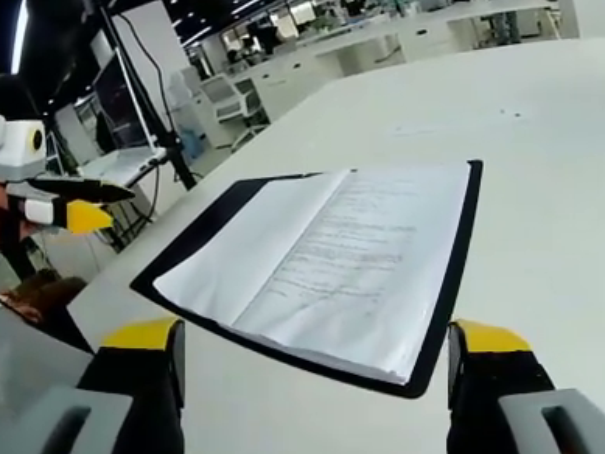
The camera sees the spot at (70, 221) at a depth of 260 mm.
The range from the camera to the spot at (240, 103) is 3203 mm.
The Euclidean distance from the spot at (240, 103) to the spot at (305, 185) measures 3008 mm.
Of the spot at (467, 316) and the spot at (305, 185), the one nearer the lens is the spot at (467, 316).
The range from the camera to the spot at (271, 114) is 3034 mm.
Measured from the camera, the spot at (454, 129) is 484 mm away.
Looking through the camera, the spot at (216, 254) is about 467 mm away.
